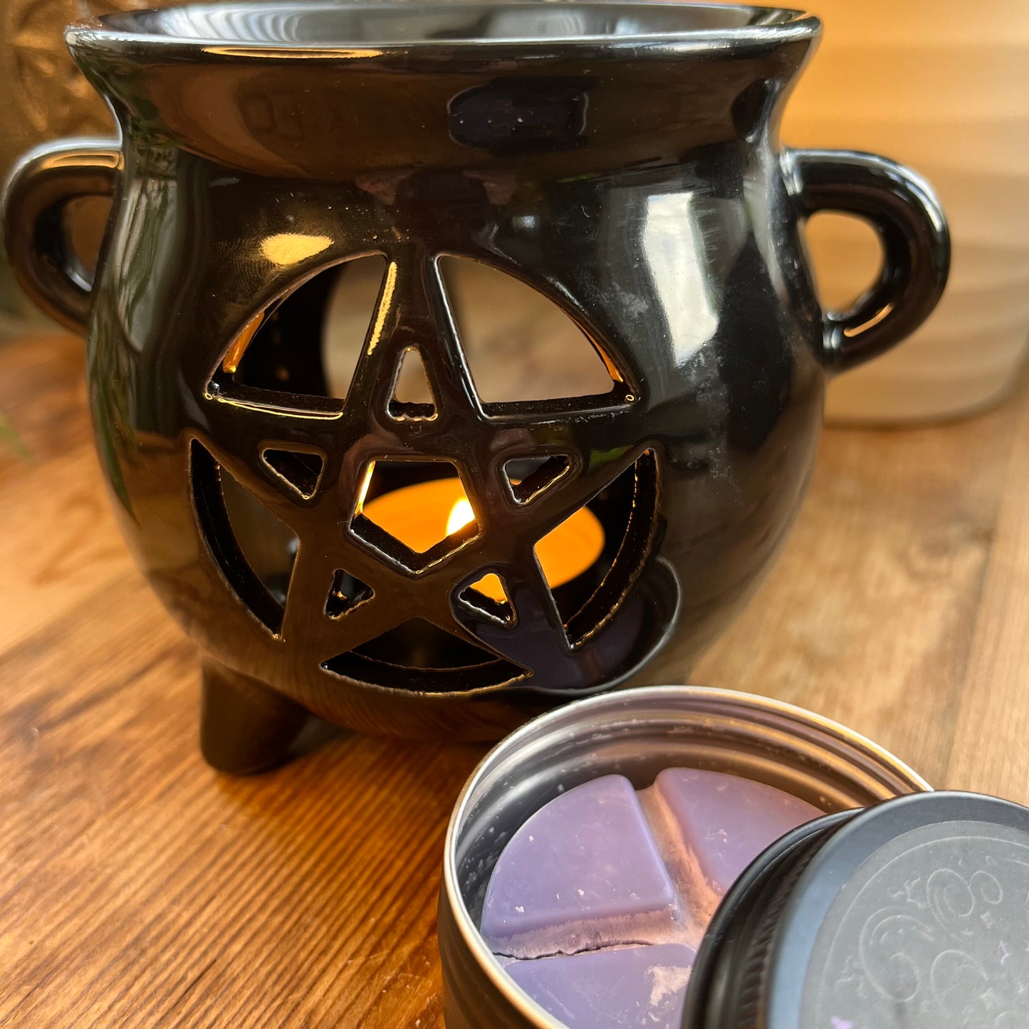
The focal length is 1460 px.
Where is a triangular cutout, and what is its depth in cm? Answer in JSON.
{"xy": [423, 661], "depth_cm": 20.6}
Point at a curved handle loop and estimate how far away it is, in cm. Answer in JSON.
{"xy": [899, 237], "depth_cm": 19.6}
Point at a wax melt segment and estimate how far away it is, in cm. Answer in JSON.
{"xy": [580, 878], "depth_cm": 17.4}
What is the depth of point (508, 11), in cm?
22.2
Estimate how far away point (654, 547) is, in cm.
17.8
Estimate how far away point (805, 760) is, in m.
0.18
